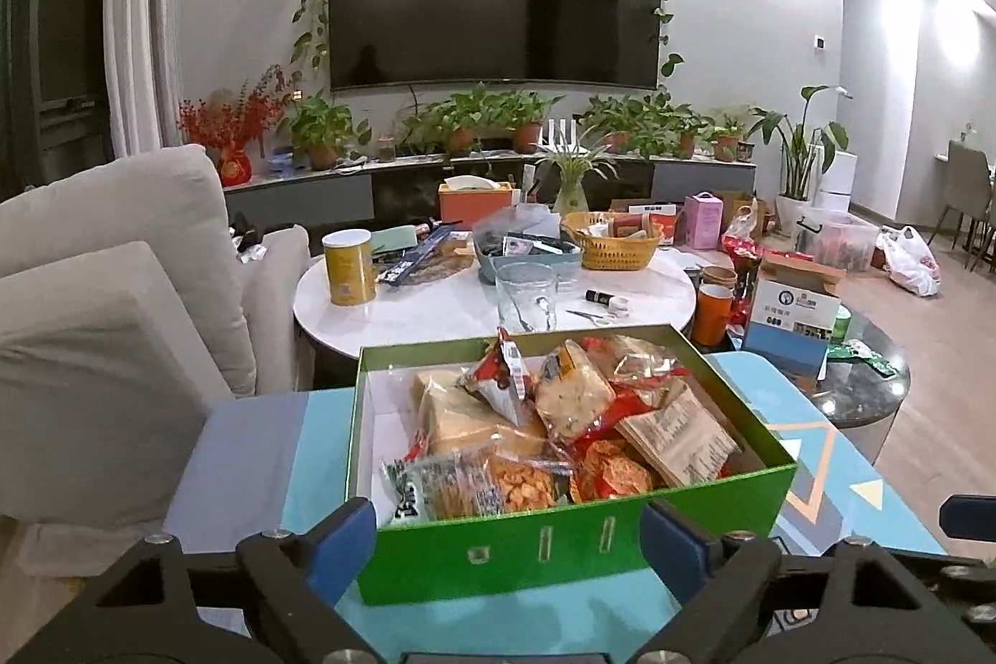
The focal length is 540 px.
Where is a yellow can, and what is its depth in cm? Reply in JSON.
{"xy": [349, 267], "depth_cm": 87.3}
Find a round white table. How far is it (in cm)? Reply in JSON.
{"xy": [433, 318], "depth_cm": 85.9}
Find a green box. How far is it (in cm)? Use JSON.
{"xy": [562, 544], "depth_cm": 29.5}
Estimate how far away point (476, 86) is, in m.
2.244
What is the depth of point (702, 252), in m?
2.439
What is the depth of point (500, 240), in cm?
97.0
